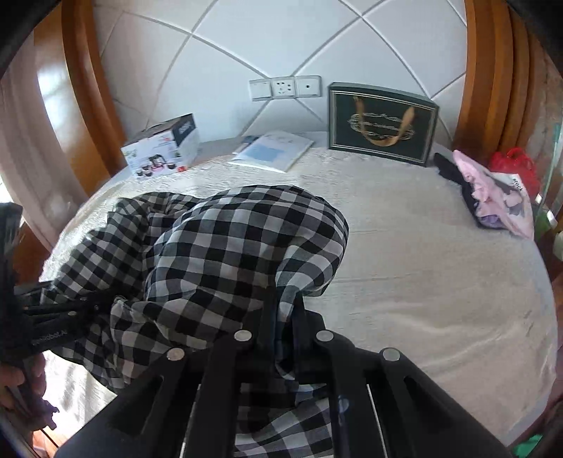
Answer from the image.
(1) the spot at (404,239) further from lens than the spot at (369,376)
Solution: yes
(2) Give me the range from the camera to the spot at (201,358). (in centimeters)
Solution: 6.7 centimetres
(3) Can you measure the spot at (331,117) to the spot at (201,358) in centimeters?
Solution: 55.3 centimetres
